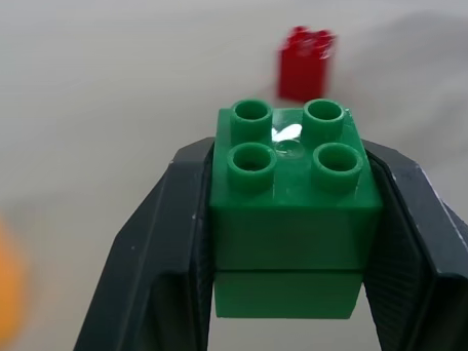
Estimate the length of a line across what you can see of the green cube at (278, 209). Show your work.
Physical size ≈ 2.9 cm
Edge pixels: (211, 209), (381, 209)
Size in the image = 381 - 211 = 170 px
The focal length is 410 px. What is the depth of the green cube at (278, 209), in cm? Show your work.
Depth = focal length · physical size / size in the image = 410 · 2.9 / 170 = 7.0 cm
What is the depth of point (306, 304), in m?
0.085
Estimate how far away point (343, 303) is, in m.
0.084
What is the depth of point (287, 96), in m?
0.273
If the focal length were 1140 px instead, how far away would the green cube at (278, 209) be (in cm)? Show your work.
Depth = focal length · physical size / size in the image = 1140 · 2.9 / 170 = 19.4 cm
